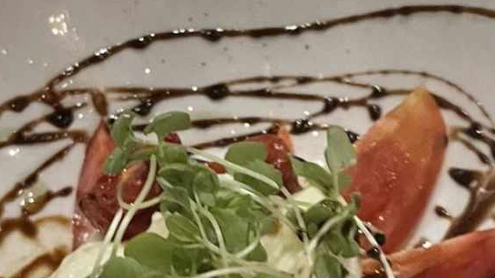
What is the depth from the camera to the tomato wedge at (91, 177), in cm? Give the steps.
Opposite edges: (103, 121), (90, 239)
Actual span parallel to the image plane ≈ 3.2 cm
Span in pixels = √((103 − 90)² + (239 − 121)²) = 119 px
Focal length ≈ 1170 px
Depth = focal length × actual span ÷ span in pixels = 1170 × 3.2 ÷ 119 = 31.5 cm
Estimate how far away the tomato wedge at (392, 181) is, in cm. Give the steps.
Opposite edges: (434, 97), (381, 245)
Actual span parallel to the image plane ≈ 4.4 cm
Span in pixels = √((434 − 381)² + (245 − 97)²) = 157 px
Depth = focal length × actual span ÷ span in pixels = 1170 × 4.4 ÷ 157 = 32.8 cm
